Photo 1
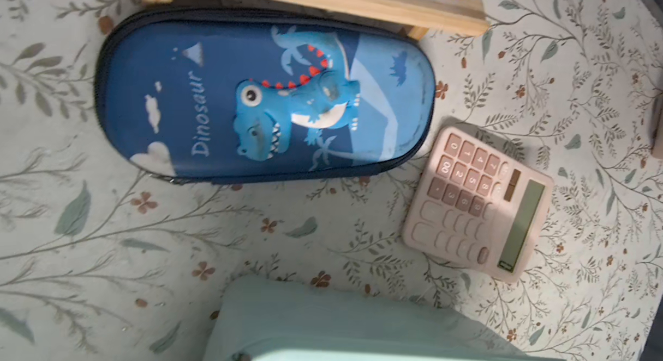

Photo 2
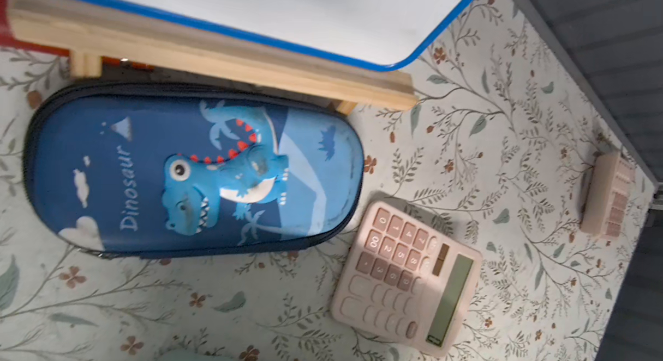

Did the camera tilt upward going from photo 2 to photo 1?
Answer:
no
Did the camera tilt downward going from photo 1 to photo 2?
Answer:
no
